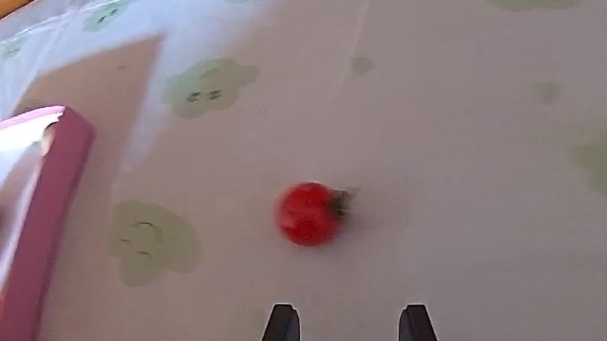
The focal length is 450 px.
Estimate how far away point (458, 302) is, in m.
0.158
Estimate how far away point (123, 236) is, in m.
0.222
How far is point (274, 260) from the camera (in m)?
0.188
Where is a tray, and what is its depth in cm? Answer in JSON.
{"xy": [3, 165], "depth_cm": 29.6}
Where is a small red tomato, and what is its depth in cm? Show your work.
Location: (311, 210)
Endpoints: (277, 204), (341, 224)
Size in pixels = sqrt((341 - 277)**2 + (224 - 204)**2) = 67 px
Physical size ~ 2.7 cm
Distance from the camera = focal length * physical size / size in pixels = 450 * 2.7 / 67 = 18.1 cm
